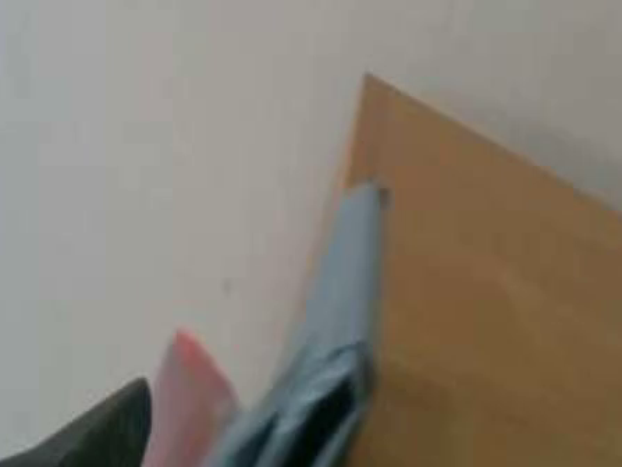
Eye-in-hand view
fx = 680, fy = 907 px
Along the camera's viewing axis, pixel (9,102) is 46.5 cm out.
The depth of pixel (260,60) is 43.7 cm.
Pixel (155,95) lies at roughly 45.2 cm from the camera.
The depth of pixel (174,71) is 44.6 cm.
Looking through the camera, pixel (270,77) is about 43.9 cm away.
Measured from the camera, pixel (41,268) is 50.3 cm away.
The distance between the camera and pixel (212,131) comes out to 45.5 cm.
